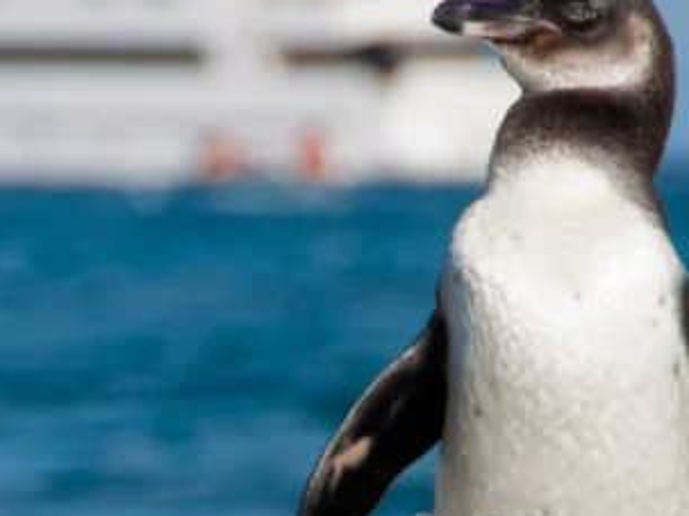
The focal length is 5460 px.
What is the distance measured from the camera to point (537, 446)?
8.31 metres

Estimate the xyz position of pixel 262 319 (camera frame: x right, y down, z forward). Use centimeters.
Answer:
(-74, 55, 4927)

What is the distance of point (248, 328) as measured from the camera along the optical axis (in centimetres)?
4714

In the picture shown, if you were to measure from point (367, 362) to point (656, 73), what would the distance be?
32.0 m

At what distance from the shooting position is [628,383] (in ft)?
27.2

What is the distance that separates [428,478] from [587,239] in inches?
757

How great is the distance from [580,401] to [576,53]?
63 cm

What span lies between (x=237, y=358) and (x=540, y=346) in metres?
33.2

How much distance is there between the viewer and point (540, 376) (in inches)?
326

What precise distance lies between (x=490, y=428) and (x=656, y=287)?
13.1 inches

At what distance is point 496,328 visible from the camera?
8335mm

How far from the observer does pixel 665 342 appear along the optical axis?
8371mm

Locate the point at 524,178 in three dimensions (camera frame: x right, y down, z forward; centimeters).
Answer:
(28, -12, 853)

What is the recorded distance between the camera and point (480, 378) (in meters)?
8.40

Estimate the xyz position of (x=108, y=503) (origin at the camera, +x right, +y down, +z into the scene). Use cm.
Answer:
(-108, 112, 2489)

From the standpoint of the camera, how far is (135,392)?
120 ft

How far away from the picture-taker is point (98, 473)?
2742 cm

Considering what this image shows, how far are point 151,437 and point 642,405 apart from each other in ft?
74.8
